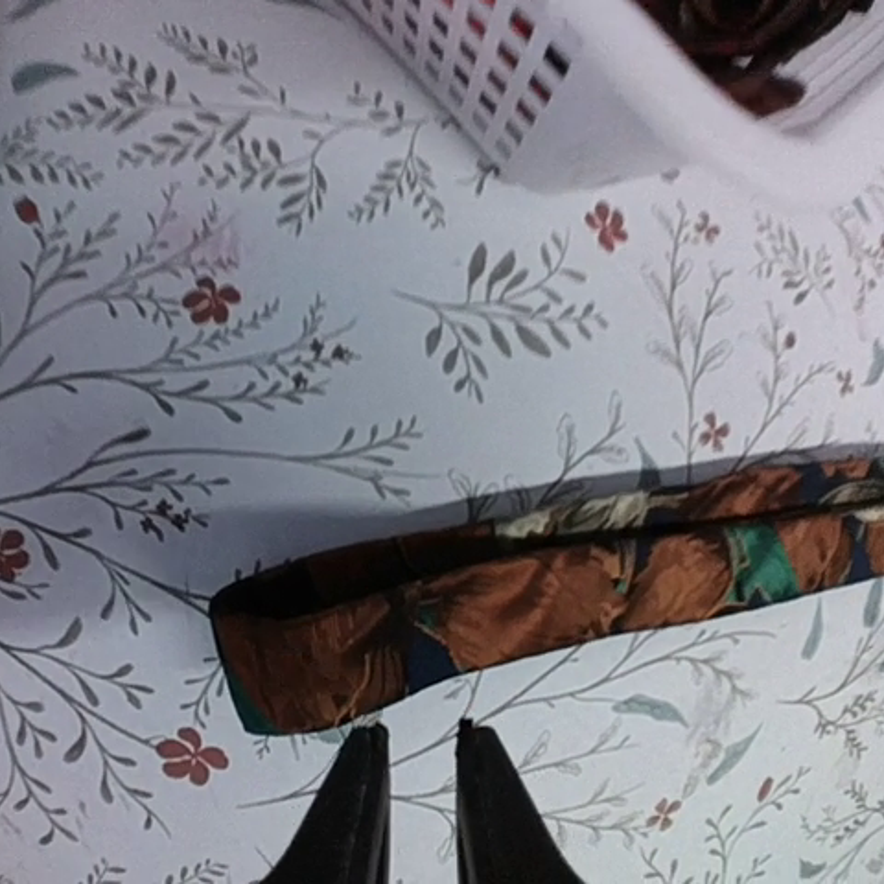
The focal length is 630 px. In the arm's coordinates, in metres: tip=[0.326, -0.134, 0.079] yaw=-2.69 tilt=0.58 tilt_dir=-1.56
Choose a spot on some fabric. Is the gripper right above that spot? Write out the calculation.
Fabric: at (326, 636)
Going straight down, the gripper lands at: (424, 751)
Error right in the picture ≈ -0.010 m
Error up in the picture ≈ 0.010 m
Picture right, in the arm's axes = (cos(yaw), sin(yaw)) = (cos(-2.69), sin(-2.69)) = (-0.900, -0.436)
Picture up, in the arm's axes = (-sin(yaw), cos(yaw)) = (0.436, -0.900)
Move = error right × picture right + error up × picture up = -0.010 × (-0.900, -0.436) + 0.010 × (0.436, -0.900) = (0.013, -0.005) m
Goal = tip + move = (0.326, -0.134) + (0.013, -0.005) = (0.339, -0.139) m
Distance to move = √(0.013² + (-0.005)²) = 0.014 m
Lined up (within 0.02 m)? 0.014 < 0.02, so yes
